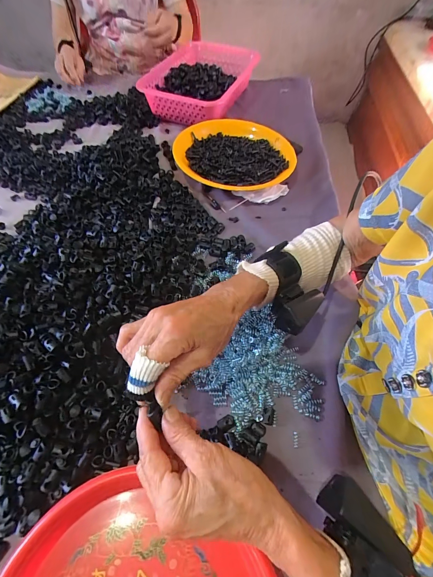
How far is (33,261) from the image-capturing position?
0.397 m

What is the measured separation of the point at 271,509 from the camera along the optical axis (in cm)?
18.1

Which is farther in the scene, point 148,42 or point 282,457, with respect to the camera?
point 148,42

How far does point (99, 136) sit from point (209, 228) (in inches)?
15.96

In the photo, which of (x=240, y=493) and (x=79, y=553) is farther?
(x=79, y=553)

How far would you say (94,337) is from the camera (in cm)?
33.4

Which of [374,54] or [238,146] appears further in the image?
[374,54]

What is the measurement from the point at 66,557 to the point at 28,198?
22.15 inches

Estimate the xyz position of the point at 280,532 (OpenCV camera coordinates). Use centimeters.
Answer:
(4.2, 16.2, 17.7)

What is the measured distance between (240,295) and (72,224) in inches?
13.77

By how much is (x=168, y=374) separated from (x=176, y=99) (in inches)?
24.40

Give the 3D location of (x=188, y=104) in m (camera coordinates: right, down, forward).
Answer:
(-0.063, -0.412, 0.600)

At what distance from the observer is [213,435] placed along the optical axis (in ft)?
1.008

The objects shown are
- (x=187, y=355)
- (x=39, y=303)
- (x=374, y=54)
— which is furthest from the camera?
(x=374, y=54)

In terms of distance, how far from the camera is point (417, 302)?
0.245 m

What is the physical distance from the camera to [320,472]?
29.7cm

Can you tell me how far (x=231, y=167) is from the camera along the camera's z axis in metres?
0.530

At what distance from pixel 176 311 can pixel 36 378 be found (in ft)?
0.676

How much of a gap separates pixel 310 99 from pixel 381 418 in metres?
0.877

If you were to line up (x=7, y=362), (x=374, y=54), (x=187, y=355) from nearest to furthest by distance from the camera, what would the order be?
1. (x=187, y=355)
2. (x=7, y=362)
3. (x=374, y=54)

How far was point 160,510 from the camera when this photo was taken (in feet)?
0.585

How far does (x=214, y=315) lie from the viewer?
237mm

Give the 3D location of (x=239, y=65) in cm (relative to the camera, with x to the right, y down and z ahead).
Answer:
(6.4, -62.0, 74.3)
